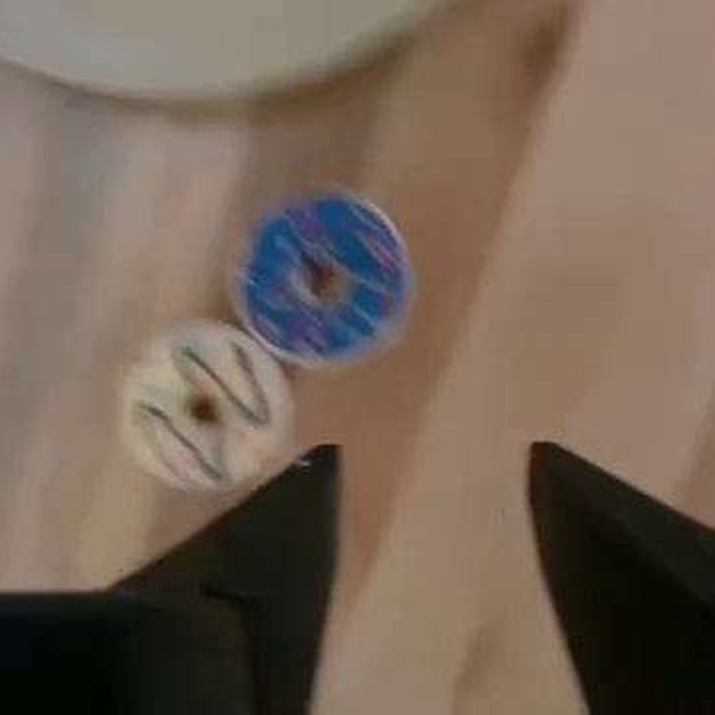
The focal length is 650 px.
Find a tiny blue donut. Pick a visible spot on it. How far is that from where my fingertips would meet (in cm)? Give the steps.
Where the fingertips would meet: pixel (441, 476), depth ≈ 11.0 cm
Tiny blue donut: pixel (322, 290), depth ≈ 17.5 cm
Ahead = object depth - fingertip depth = 17.5 - 11.0 = 6.5 cm
Right of the fingertips ≈ -2.6 cm
Down from the fingertips ≈ -3.9 cm
Straight-line distance = sqrt(ahead^2 + right^2 + down^2) = sqrt(6.5^2 + (-2.6)^2 + (-3.9)^2) = 8.0 cm
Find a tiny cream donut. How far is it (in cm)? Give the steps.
Location: (207, 400)
Edges: (122, 406), (290, 406)
Apparent size = 290 - 122 = 168 px
Physical size ≈ 5.0 cm
Distance from the camera = focal length * physical size / apparent size = 650 * 5.0 / 168 = 19.3 cm
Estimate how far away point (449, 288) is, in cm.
19.4
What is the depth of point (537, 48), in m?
0.180
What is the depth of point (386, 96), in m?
0.179
